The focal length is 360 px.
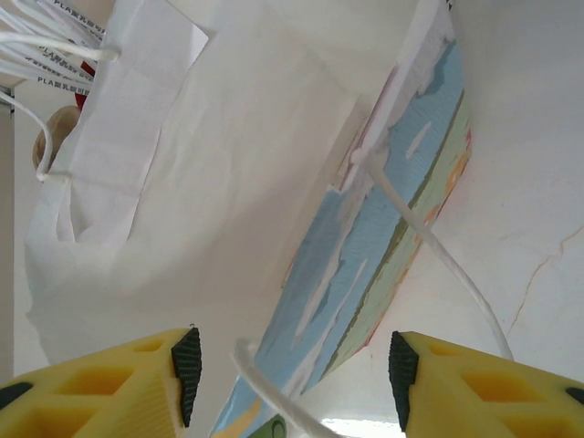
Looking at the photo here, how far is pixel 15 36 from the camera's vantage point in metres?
0.375

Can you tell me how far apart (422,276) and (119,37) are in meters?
0.300

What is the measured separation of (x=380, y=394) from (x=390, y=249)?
0.642 ft

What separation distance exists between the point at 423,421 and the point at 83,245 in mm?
191

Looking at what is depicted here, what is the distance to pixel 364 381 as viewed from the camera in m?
0.353

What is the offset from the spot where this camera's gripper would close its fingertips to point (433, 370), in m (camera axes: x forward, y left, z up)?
(-0.025, -0.027, 0.004)

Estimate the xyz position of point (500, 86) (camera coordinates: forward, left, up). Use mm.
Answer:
(317, -188, 119)

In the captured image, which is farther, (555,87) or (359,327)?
(555,87)

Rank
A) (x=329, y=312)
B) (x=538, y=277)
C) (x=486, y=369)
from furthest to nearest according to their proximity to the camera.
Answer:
(x=538, y=277) → (x=329, y=312) → (x=486, y=369)

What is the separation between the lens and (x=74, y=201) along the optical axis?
187mm

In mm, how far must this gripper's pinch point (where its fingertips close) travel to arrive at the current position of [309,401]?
324

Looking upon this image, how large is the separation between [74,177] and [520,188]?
332 mm

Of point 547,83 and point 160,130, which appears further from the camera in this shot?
point 547,83

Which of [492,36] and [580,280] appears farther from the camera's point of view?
[492,36]

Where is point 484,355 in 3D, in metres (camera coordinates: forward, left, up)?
(0.075, -0.041, -0.029)

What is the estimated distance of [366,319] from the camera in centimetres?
27.8

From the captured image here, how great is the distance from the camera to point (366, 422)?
349mm

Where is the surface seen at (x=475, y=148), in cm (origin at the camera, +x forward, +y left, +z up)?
(32.3, -16.8, 6.4)

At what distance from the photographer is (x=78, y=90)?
1.359 feet

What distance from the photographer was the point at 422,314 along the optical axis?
33.3 centimetres

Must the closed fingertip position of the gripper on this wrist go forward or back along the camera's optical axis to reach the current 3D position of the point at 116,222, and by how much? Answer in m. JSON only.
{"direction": "forward", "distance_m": 0.117}

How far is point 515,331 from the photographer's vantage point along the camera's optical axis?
0.981 ft

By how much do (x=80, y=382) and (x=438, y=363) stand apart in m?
0.070

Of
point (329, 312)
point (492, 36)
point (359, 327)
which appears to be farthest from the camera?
point (492, 36)

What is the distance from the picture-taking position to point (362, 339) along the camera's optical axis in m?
0.316

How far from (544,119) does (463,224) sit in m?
0.109

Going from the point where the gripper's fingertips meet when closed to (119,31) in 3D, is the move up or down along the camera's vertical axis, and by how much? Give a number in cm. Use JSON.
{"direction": "up", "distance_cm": 12.0}
